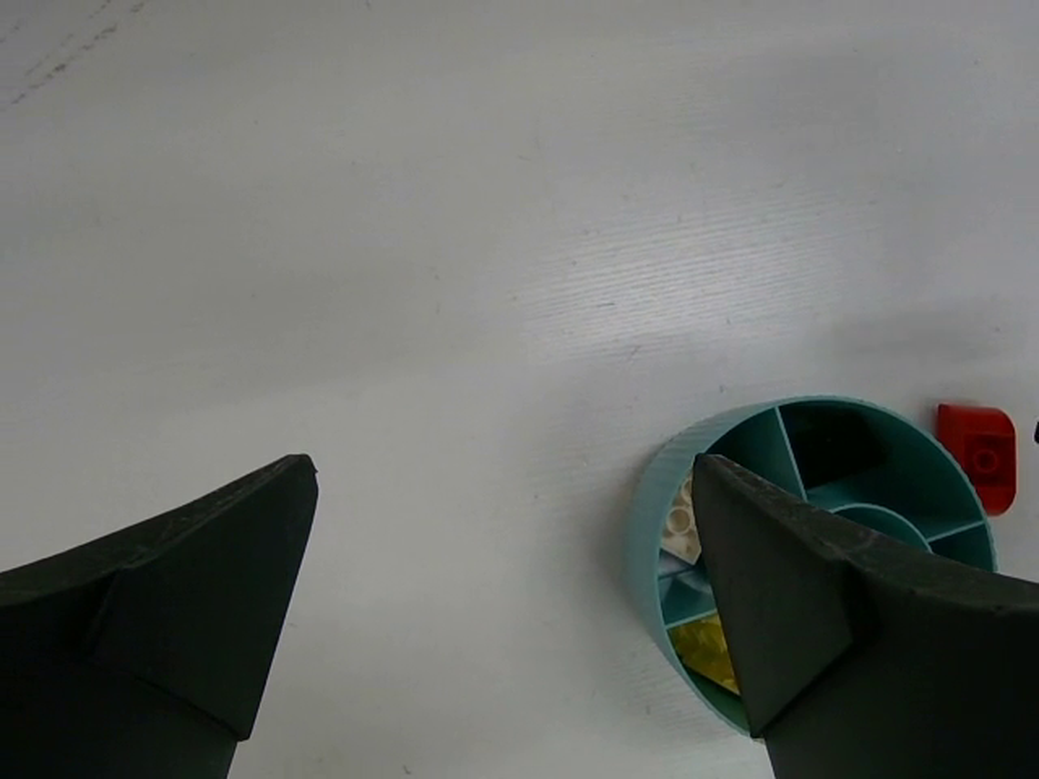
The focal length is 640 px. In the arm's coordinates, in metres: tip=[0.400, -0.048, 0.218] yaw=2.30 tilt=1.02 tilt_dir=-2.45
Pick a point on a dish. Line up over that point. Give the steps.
Dish: pixel (650, 520)
Going straight down, the gripper lands at: (493, 476)
Error right in the image ≈ 0.068 m
Error up in the image ≈ -0.020 m
Image right, in the arm's axes = (cos(yaw), sin(yaw)) = (cos(2.30), sin(2.30)) = (-0.666, 0.746)
Image up, in the arm's axes = (-sin(yaw), cos(yaw)) = (-0.746, -0.666)
Move = error right × image right + error up × image up = 0.068 × (-0.666, 0.746) + (-0.020) × (-0.746, -0.666) = (-0.030, 0.064) m
New position = tip + move = (0.400, -0.048) + (-0.030, 0.064) = (0.370, 0.016) m
Distance to move = √((-0.030)² + 0.064²) = 0.071 m
Lined up to begin with (within 0.02 m)? 0.071 ≥ 0.02, so no
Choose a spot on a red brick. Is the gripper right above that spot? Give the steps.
Red brick: pixel (976, 460)
Going straight down, the gripper lands at: (493, 476)
Error right in the image ≈ 0.265 m
Error up in the image ≈ 0.006 m
Image right, in the arm's axes = (cos(yaw), sin(yaw)) = (cos(2.30), sin(2.30)) = (-0.666, 0.746)
Image up, in the arm's axes = (-sin(yaw), cos(yaw)) = (-0.746, -0.666)
Move = error right × image right + error up × image up = 0.265 × (-0.666, 0.746) + 0.006 × (-0.746, -0.666) = (-0.181, 0.194) m
New position = tip + move = (0.400, -0.048) + (-0.181, 0.194) = (0.219, 0.146) m
Distance to move = √((-0.181)² + 0.194²) = 0.265 m
Lined up (within 0.02 m)? 0.265 ≥ 0.02, so no
